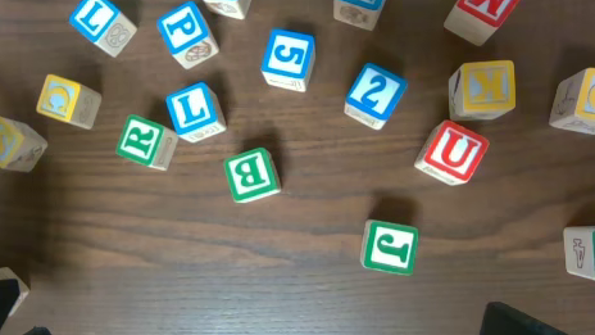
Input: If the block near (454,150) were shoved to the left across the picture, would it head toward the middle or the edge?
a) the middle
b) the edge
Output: a)
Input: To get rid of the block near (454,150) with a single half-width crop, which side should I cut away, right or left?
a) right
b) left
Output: a)
